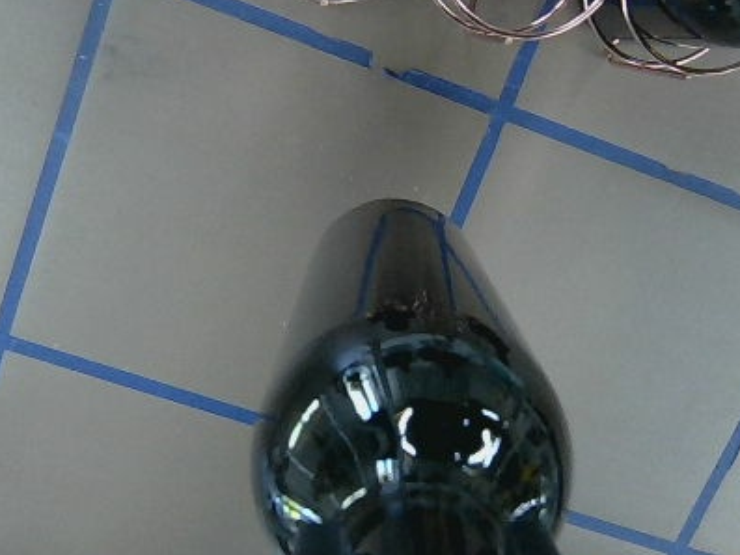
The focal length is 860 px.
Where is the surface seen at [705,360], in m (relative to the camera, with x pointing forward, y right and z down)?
(0.570, 0.221, 0.054)

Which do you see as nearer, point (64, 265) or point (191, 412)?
point (64, 265)

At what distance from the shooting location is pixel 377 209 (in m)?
0.330

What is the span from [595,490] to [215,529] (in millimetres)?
259

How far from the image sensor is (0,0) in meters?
0.477

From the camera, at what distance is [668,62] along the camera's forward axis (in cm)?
45.2

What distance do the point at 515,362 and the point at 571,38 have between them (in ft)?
1.193

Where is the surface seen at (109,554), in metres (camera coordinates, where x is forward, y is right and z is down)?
(0.585, -0.176, 0.187)

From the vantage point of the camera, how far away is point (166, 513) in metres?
0.578

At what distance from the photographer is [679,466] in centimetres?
59.2

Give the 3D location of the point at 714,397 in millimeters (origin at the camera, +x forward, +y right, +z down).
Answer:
(578, 230, 80)

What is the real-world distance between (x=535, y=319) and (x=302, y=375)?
0.383 meters

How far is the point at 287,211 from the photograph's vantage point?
0.522 meters

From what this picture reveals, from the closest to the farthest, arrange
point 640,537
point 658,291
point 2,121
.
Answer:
point 2,121 → point 658,291 → point 640,537

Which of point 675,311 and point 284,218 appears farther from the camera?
point 675,311

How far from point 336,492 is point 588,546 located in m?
0.489

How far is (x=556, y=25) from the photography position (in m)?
0.500

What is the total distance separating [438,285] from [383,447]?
61 millimetres

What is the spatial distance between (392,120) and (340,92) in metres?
0.035

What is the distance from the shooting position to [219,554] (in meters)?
0.590

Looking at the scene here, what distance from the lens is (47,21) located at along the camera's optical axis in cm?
48.2

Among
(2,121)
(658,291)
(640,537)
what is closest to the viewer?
(2,121)

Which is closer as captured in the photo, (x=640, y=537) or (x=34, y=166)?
(x=34, y=166)
